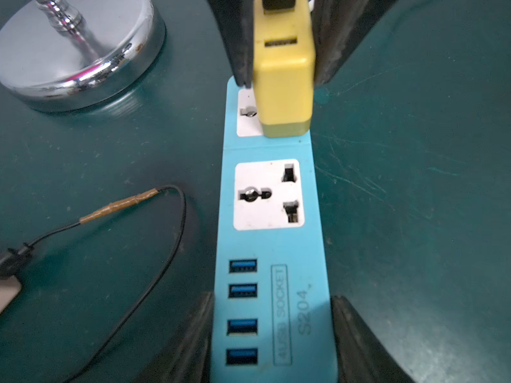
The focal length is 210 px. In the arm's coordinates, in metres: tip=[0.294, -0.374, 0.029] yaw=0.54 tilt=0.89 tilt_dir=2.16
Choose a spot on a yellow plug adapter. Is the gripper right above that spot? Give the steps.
Yellow plug adapter: pixel (284, 51)
Where the gripper would land: (274, 308)
Gap right in the picture: about 0.008 m
Gap up in the picture: about 0.079 m
Picture right, in the arm's axes = (cos(yaw), sin(yaw)) = (cos(0.54), sin(0.54)) = (0.858, 0.514)
Picture up, in the arm's axes = (-sin(yaw), cos(yaw)) = (-0.514, 0.858)
Move = gap right * picture right + gap up * picture up = 0.008 * (0.858, 0.514) + 0.079 * (-0.514, 0.858) = (-0.034, 0.072) m
New position = tip + move = (0.294, -0.374) + (-0.034, 0.072) = (0.260, -0.302) m
Distance to move = sqrt((-0.034)^2 + 0.072^2) = 0.080 m
Lined up (within 0.02 m)? 0.080 >= 0.02, so no
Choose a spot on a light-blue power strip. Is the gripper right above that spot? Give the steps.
Light-blue power strip: pixel (274, 337)
Where the gripper would land: (274, 308)
Gap right in the picture: about 0.001 m
Gap up in the picture: about -0.006 m
Picture right, in the arm's axes = (cos(yaw), sin(yaw)) = (cos(0.54), sin(0.54)) = (0.858, 0.514)
Picture up, in the arm's axes = (-sin(yaw), cos(yaw)) = (-0.514, 0.858)
Move = gap right * picture right + gap up * picture up = 0.001 * (0.858, 0.514) + (-0.006) * (-0.514, 0.858) = (0.004, -0.005) m
New position = tip + move = (0.294, -0.374) + (0.004, -0.005) = (0.298, -0.379) m
Distance to move = sqrt(0.004^2 + (-0.005)^2) = 0.006 m
Lined up (within 0.02 m)? 0.006 < 0.02, so yes
